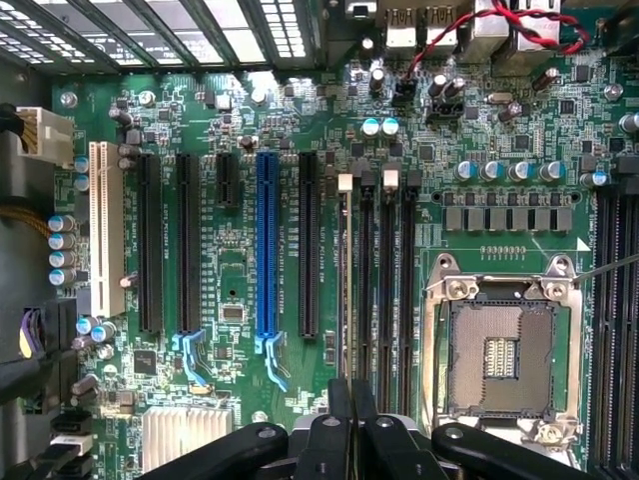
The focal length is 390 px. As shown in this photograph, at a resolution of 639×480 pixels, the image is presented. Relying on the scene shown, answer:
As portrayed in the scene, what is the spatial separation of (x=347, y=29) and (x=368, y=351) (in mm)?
156

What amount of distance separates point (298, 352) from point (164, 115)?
0.139m

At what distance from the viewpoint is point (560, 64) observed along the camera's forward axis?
187 mm

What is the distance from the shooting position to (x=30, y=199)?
0.197m

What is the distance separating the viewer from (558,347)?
0.193m

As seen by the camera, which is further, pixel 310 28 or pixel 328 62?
pixel 328 62

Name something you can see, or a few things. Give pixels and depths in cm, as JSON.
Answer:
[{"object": "CPU socket", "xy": [498, 355], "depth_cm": 19.4}]

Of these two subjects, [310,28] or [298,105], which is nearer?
[310,28]

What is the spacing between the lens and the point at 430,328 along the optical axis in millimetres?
195

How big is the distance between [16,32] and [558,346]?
0.925ft

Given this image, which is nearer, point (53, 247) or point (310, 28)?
point (310, 28)

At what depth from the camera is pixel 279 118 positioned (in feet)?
0.648

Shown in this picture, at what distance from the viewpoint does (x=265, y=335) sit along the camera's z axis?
0.193 meters

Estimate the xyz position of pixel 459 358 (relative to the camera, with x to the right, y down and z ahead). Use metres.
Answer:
(0.070, 0.057, 0.195)

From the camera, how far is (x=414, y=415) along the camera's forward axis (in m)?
0.198

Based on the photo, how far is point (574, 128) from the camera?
0.188 meters

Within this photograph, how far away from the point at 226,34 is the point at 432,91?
9.8cm

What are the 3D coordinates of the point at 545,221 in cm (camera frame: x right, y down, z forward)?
(10.8, -1.1, 18.5)
